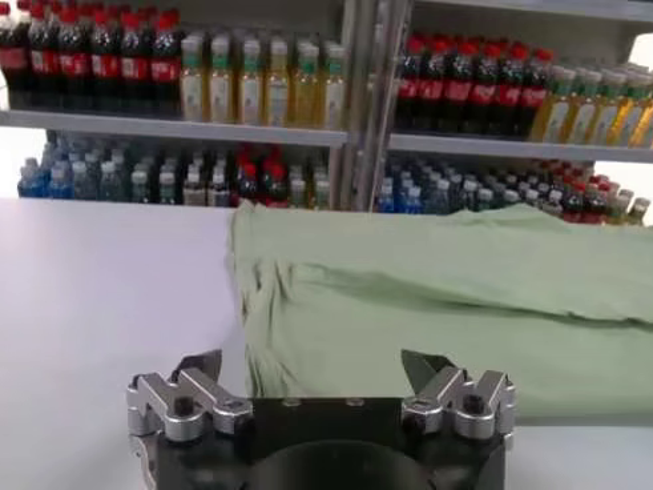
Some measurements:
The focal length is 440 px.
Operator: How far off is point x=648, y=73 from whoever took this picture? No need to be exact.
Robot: It's about 51 inches away.
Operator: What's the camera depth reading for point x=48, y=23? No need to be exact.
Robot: That's 38 inches.
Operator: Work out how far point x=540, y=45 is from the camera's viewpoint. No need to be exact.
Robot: 59 inches, roughly.
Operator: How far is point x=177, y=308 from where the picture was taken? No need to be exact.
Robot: 12 inches, roughly.
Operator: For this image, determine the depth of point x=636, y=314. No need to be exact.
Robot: Roughly 15 inches.
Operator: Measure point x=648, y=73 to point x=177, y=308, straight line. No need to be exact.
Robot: Estimated: 59 inches.
